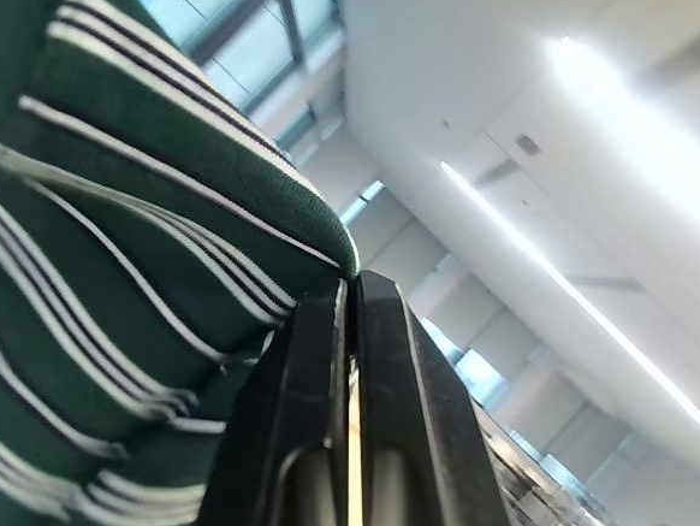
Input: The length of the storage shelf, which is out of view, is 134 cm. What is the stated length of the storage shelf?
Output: 134 cm
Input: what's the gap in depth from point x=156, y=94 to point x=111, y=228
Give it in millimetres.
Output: ~21 mm.
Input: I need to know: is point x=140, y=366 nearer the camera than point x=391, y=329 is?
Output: No.
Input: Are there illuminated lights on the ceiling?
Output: Yes, the ceiling lights are illuminated.
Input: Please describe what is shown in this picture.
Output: A black gripper is closed on a dark green fabric with white and black stripes, in a room with bright linear ceiling lights and windows.
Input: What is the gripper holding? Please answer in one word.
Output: Fabric
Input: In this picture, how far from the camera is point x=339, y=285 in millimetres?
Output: ~88 mm.
